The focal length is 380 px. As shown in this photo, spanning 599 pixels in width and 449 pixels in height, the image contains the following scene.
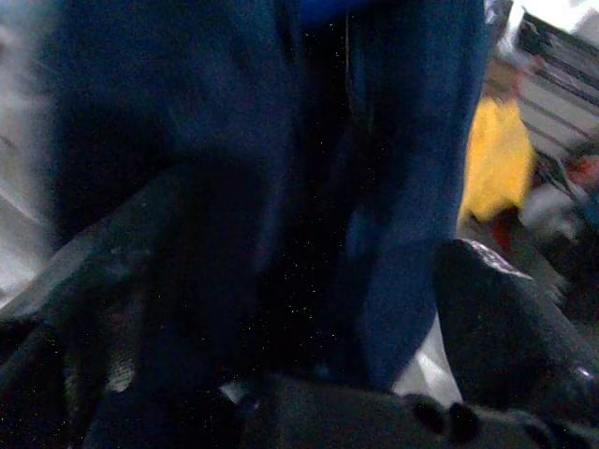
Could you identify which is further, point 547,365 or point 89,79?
point 89,79

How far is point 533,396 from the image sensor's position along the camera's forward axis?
6.2cm

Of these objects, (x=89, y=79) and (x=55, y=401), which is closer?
(x=55, y=401)

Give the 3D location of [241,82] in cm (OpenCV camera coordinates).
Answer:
(-1.5, -3.6, 9.8)

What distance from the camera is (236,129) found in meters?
0.102

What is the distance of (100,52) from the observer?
0.081 meters

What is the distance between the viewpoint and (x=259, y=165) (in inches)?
4.45

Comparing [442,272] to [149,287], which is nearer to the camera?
[149,287]

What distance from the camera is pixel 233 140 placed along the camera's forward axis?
0.103 m

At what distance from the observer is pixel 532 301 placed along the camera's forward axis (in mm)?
70

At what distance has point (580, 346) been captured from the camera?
0.062 m

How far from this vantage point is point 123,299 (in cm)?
6.2

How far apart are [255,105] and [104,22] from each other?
3.9cm

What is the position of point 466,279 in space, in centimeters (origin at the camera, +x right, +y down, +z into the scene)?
(3.9, 1.4, 8.7)

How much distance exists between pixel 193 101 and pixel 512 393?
3.55 inches

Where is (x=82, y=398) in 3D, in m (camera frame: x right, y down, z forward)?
(-0.035, 0.029, 0.061)

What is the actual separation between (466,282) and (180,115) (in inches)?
3.09

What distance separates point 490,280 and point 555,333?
0.017 m

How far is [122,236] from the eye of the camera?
6.7 cm

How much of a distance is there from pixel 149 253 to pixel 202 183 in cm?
3.1

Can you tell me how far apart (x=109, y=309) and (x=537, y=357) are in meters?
0.071
